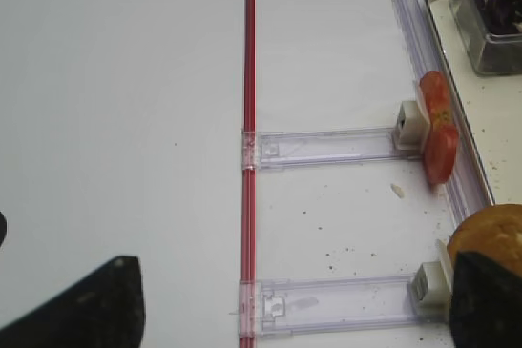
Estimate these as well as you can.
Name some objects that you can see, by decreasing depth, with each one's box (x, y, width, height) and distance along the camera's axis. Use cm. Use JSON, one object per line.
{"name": "clear plastic rail", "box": [243, 122, 176, 48], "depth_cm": 41.0}
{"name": "white plastic block", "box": [395, 101, 35, 53], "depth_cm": 37.5}
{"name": "tomato slice", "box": [420, 71, 33, 59], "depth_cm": 37.2}
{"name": "tomato slice", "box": [423, 125, 36, 60], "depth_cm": 35.5}

